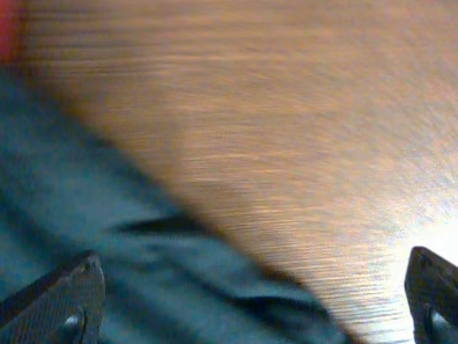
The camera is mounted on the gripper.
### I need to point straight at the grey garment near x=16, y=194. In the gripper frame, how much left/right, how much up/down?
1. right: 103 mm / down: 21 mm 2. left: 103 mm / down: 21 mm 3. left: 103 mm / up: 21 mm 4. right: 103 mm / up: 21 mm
2

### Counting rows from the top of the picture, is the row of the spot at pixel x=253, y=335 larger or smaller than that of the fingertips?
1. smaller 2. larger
2

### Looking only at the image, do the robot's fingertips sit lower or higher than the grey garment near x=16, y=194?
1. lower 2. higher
1

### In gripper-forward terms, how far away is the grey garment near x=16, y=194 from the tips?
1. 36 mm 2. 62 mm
2

